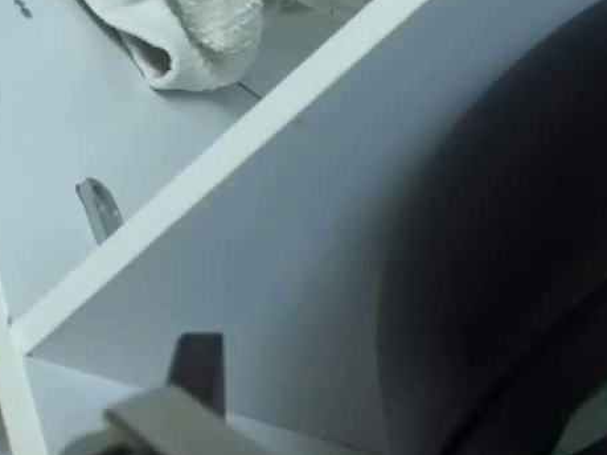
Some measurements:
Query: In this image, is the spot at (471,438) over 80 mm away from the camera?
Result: Yes.
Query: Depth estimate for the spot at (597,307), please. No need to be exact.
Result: About 156 mm from the camera.
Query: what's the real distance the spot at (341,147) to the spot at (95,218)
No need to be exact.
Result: 101 mm
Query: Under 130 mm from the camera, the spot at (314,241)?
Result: No.
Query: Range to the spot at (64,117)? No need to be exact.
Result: Roughly 313 mm.
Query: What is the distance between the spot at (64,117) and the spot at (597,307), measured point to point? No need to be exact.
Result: The distance is about 206 mm.
